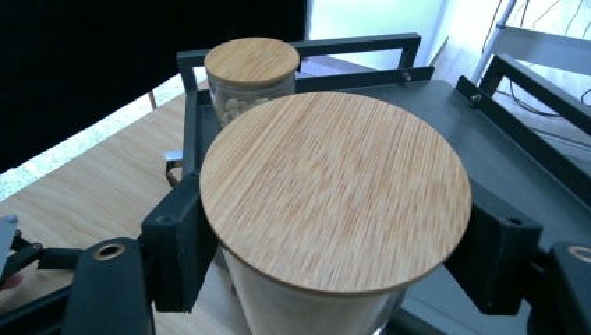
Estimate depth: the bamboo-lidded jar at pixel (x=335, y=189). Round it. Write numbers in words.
six centimetres
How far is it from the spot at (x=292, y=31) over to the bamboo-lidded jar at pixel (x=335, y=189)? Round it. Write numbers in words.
one hundred forty-nine centimetres
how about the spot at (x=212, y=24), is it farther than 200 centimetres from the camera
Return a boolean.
false
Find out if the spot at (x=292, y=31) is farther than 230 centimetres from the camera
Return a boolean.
false
